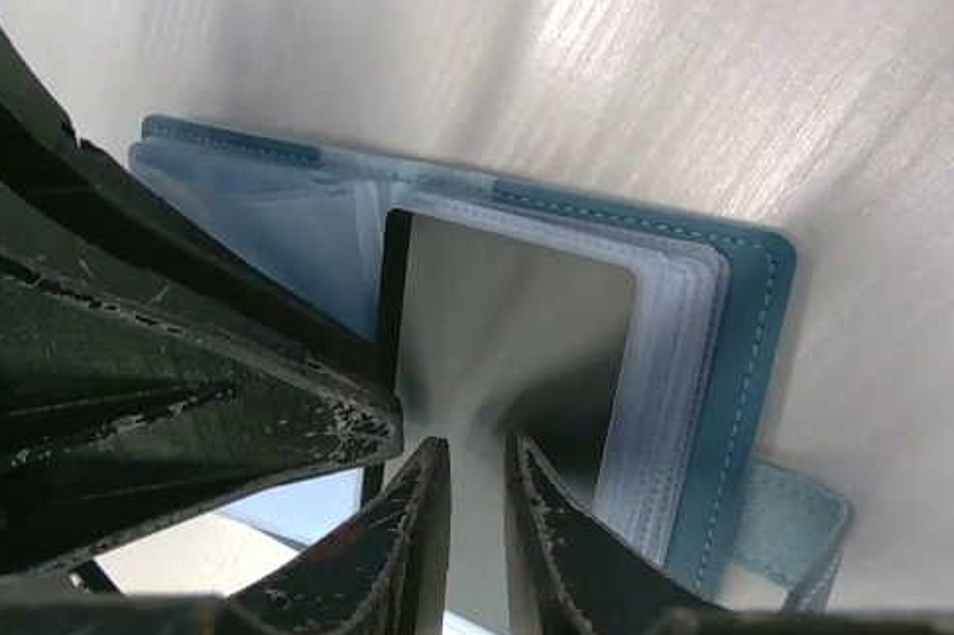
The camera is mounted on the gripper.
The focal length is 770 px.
(1) Determine the left-right offset of the card holder at pixel (718,510) from the fingertips.
A: right: 4.3 centimetres B: left: 4.3 centimetres
Solution: A
(2) Project the fingertip-to-grey credit card at pixel (504,331) vector onto the approach axis: how long is it?
A: 3.8 centimetres B: 1.7 centimetres
Solution: B
(3) Depth reading at the card holder at pixel (718,510)?
A: 27.1 centimetres B: 13.7 centimetres
Solution: B
(4) What lateral correction lines the TCP up with the grey credit card at pixel (504,331)? (in centimetres)
Solution: Right: 0.5 centimetres
